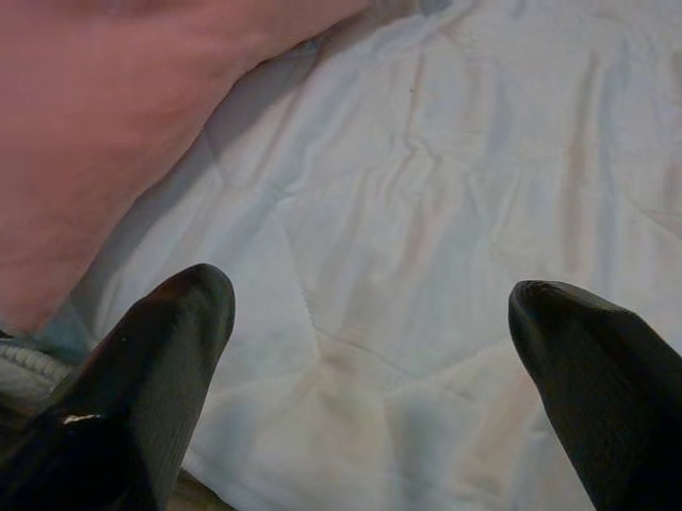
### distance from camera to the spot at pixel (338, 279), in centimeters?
It's about 21 cm away.

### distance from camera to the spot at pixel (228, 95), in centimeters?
It's about 26 cm away.

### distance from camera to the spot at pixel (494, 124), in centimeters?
It's about 28 cm away.

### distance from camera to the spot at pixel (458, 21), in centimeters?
It's about 34 cm away.

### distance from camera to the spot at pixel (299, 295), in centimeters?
It's about 21 cm away.

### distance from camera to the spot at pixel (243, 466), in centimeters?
It's about 19 cm away.

